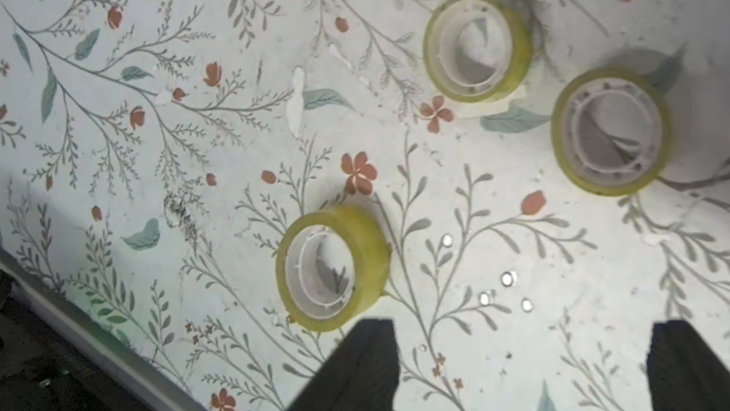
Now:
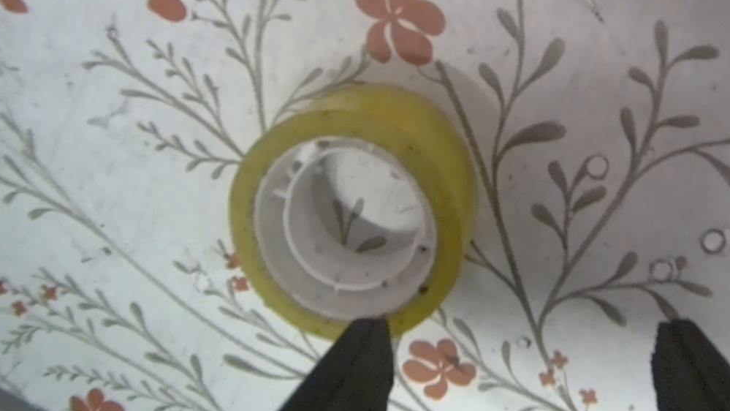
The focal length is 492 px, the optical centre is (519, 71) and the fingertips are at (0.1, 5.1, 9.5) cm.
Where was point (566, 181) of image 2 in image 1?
[434, 249]
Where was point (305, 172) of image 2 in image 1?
[307, 249]
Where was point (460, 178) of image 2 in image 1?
[373, 248]
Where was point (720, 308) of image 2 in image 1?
[517, 321]
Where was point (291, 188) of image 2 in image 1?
[301, 258]
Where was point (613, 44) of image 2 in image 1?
[447, 177]
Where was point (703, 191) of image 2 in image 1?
[498, 250]
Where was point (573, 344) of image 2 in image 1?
[447, 348]
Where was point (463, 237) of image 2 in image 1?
[376, 280]
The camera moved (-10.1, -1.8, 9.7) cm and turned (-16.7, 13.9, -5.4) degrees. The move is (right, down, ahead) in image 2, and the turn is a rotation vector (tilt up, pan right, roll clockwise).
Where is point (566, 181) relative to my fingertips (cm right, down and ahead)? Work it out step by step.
Match in image 1: (434, 249)
Lens distortion: small
With the camera's turn undone = (434, 249) rotated by (16.7, -13.9, 5.4) degrees = (301, 91)
Disparity in x = 301 − 566 = -265 px
Pixels from centre = 301 − 519 = -218 px
Depth = (focal length × move right − pixels from centre × move ahead) / disparity = (492 × (-10.1) − (-218) × 9.7) / (-265) = (-4969.2 − (-2114.6)) / (-265) = -2854.6 / (-265) = 10.8 cm
Right of the camera = (x − centre x) × depth / focal length = (566 − 519) × 10.8 / 492 = 1.0 cm
Down from the camera = (y − centre y) × depth / focal length = (181 − 71) × 10.8 / 492 = 2.4 cm
Offset = (right, down, depth) − fingertips = (1.0, 2.4, 10.8) − (0.1, 5.1, 9.5) = (0.9, -2.7, 1.3) cm
Between the fingers? no
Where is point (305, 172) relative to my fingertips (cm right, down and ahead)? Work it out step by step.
Match in image 1: (307, 249)
Lens distortion: small
With the camera's turn undone = (307, 249) rotated by (16.7, -13.9, 5.4) degrees = (153, 84)
Disparity in x = 153 − 305 = -152 px
Pixels from centre = 153 − 519 = -366 px
Depth = (focal length × move right − pixels from centre × move ahead) / disparity = (492 × (-10.1) − (-366) × 9.7) / (-152) = (-4969.2 − (-3550.2)) / (-152) = -1419 / (-152) = 9.3 cm
Right of the camera = (x − centre x) × depth / focal length = (305 − 519) × 9.3 / 492 = -4.0 cm
Down from the camera = (y − centre y) × depth / focal length = (172 − 71) × 9.3 / 492 = 1.9 cm
Offset = (right, down, depth) − fingertips = (-4.0, 1.9, 9.3) − (0.1, 5.1, 9.5) = (-4.1, -3.2, -0.2) cm
Between the fingers? no
